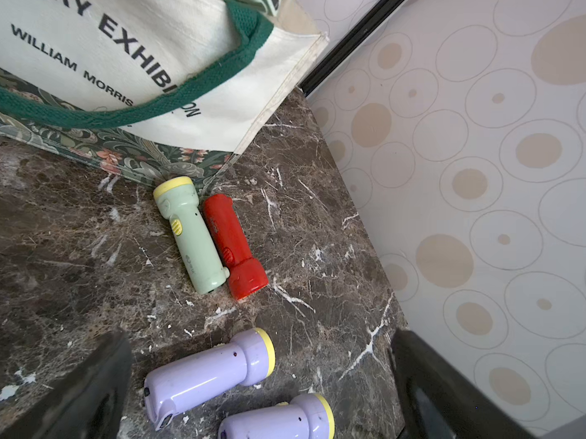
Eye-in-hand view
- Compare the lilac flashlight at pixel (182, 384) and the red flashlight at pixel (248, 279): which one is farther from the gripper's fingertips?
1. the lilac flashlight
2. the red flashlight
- 2.
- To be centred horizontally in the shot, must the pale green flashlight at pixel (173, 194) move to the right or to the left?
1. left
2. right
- 2.
